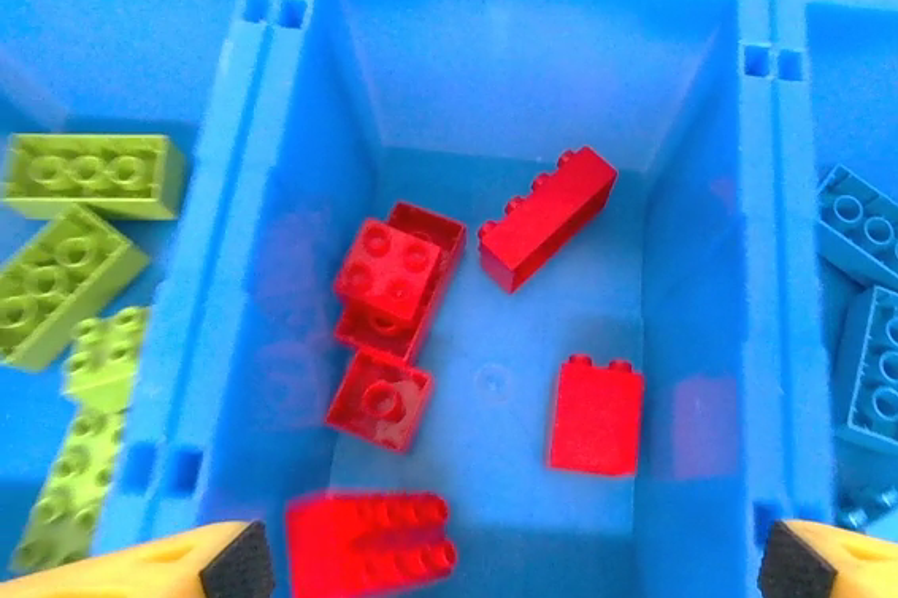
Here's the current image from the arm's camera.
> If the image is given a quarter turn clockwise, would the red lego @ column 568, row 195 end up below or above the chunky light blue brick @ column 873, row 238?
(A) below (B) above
(B)
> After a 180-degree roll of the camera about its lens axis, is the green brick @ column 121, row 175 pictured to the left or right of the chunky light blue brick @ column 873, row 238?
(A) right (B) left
(A)
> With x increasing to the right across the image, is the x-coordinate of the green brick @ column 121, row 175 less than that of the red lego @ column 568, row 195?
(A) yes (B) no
(A)
